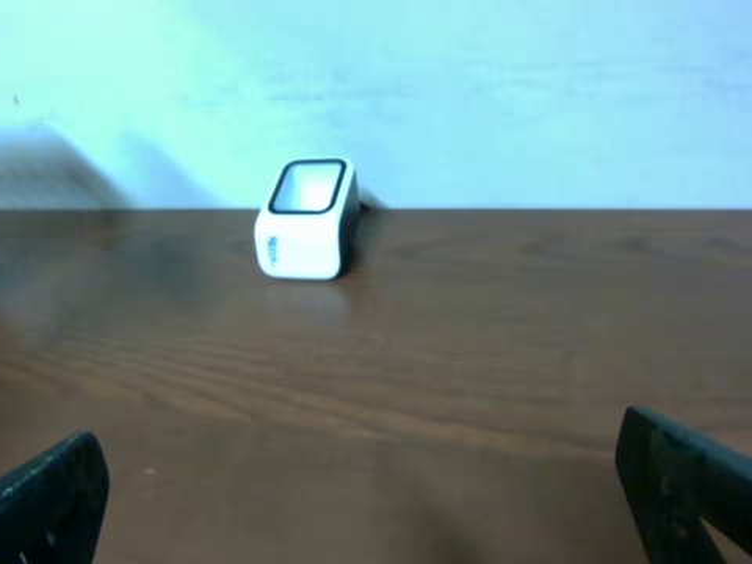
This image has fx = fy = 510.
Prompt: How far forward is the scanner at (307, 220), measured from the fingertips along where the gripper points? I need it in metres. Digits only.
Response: 0.39

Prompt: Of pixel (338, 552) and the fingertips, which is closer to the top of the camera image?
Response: the fingertips

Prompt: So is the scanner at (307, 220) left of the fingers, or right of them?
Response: left

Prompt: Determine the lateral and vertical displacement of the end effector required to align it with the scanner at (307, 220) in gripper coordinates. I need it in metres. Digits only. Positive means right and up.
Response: (-0.04, -0.08)

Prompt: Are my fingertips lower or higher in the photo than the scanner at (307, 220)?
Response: lower

